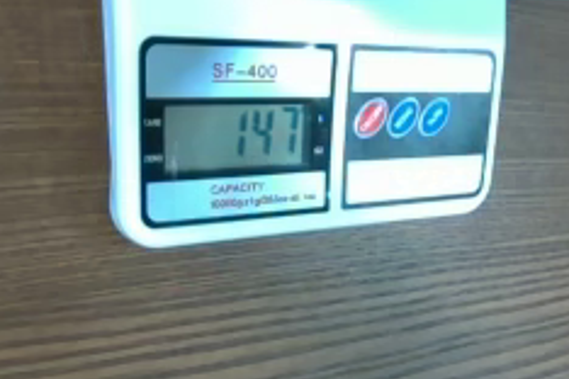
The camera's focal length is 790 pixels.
From the look of it, the display is 9.5 inches from the camera.
The estimated width of the display is 0.8 inches.
From the viewpoint of this photo, the scale is 9.9 inches away.
